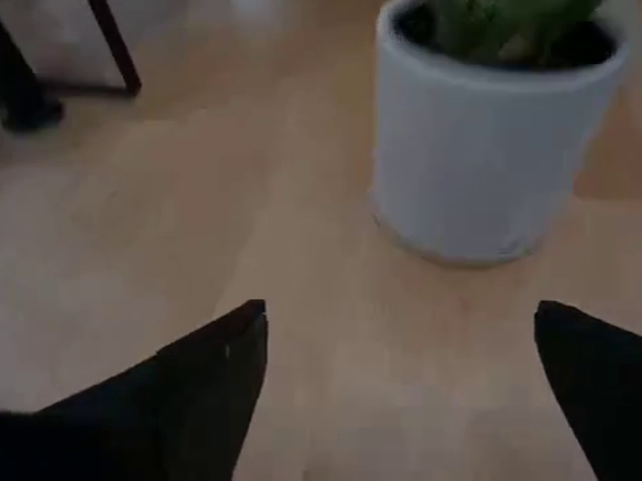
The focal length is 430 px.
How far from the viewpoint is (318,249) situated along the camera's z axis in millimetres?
157

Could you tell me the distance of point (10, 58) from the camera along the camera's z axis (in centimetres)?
21.8

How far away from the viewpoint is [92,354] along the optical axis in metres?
0.139

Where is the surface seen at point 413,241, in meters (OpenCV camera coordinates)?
(0.034, 0.000, 0.157)

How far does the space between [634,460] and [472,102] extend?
0.287 feet

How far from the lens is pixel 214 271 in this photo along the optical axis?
15.5 cm

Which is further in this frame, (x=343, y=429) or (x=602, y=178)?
(x=602, y=178)

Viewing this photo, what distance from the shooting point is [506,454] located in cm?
10.8

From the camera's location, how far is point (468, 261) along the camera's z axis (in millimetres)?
154

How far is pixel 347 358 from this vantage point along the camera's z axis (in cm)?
13.0

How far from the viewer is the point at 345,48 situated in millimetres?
246

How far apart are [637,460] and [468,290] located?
7.6 cm

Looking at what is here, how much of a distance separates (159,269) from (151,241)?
1.4 cm

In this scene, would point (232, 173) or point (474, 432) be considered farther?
point (232, 173)

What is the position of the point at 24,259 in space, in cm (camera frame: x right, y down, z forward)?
(-10.6, 0.7, 16.5)

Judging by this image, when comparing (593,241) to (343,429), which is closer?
(343,429)

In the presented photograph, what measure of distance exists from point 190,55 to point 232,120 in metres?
0.071

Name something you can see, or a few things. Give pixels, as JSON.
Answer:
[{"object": "pot", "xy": [492, 147]}]
